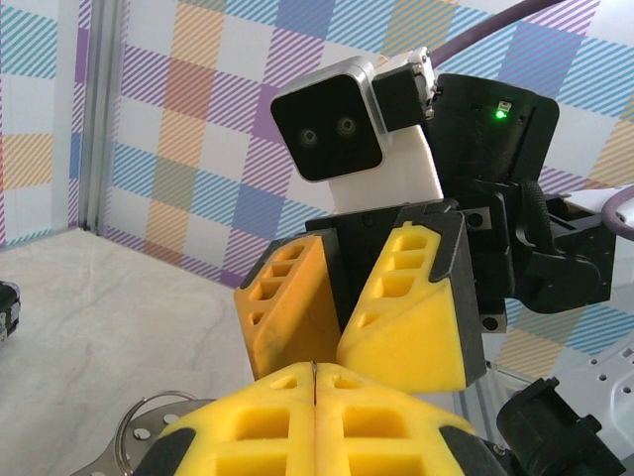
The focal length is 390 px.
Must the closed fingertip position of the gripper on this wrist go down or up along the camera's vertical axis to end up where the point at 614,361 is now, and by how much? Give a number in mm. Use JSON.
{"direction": "down", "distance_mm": 69}

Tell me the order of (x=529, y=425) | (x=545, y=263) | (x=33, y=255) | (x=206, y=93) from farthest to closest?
(x=206, y=93), (x=33, y=255), (x=529, y=425), (x=545, y=263)

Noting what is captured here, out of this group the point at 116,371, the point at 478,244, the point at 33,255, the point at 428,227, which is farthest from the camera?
the point at 33,255

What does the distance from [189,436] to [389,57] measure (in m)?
0.633

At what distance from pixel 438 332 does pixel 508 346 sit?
66.0 centimetres

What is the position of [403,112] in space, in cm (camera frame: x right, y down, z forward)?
(3.6, -4.9, 15.0)

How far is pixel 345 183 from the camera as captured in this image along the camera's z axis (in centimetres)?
17.6

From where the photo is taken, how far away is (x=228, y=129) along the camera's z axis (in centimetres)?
68.9

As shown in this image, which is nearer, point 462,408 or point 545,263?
point 545,263

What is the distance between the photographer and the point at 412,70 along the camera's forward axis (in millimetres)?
142

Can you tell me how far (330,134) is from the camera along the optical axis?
16.3 centimetres

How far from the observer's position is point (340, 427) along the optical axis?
0.211 feet

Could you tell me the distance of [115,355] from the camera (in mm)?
457

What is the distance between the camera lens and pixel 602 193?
0.904 ft

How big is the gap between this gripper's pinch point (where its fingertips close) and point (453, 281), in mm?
48

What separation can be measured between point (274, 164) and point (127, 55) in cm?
33.4

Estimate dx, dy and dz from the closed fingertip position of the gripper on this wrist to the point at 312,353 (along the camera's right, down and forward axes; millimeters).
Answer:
(0, 6, 48)

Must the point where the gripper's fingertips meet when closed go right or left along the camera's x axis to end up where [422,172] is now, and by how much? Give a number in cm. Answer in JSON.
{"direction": "right", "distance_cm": 4.5}

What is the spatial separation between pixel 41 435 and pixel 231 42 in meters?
0.598

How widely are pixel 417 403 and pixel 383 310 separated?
1.44 inches

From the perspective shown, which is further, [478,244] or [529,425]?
[529,425]

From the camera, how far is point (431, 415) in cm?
6.7

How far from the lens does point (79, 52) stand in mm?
659

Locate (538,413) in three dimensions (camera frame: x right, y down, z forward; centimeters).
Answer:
(20.5, 15.7, 34.7)

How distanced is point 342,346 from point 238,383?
41.1cm

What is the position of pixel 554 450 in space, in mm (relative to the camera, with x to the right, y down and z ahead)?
(202, 176, 321)

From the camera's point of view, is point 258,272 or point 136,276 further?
point 136,276
